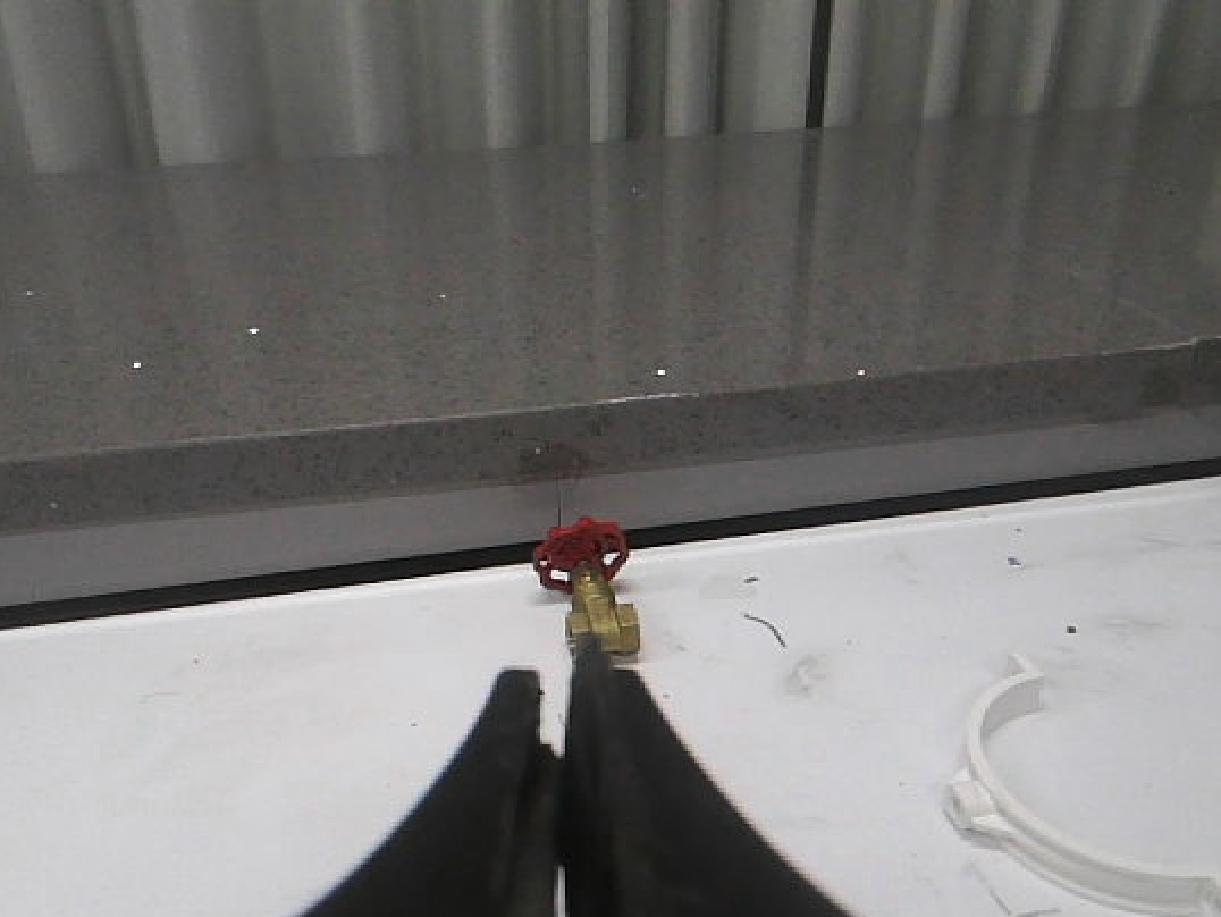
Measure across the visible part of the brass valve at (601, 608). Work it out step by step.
Real span ≈ 3.0 cm
Edges: (573, 608), (634, 608)
Apparent span = 634 - 573 = 61 px
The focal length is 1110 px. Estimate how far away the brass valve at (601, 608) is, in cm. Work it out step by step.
Depth = focal length · real span / apparent span = 1110 · 3.0 / 61 = 54.6 cm
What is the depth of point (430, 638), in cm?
57.0
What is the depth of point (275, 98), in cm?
112.2
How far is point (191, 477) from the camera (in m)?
0.571
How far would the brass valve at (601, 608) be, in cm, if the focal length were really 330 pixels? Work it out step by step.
Depth = focal length · real span / apparent span = 330 · 3.0 / 61 = 16.2 cm
